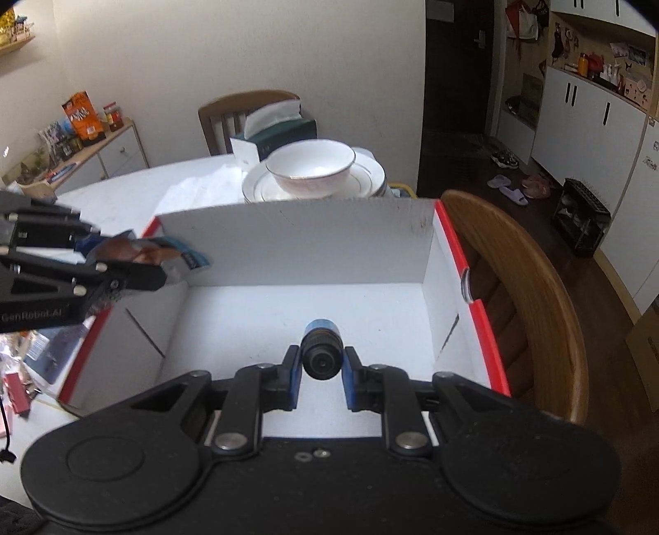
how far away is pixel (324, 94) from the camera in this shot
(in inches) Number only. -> 42.8
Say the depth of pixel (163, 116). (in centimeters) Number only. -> 110.7
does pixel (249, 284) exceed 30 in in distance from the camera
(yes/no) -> No.
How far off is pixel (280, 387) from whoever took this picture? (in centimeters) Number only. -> 9.4
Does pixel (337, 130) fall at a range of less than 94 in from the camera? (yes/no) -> Yes.
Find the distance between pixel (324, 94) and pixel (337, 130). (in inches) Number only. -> 6.9
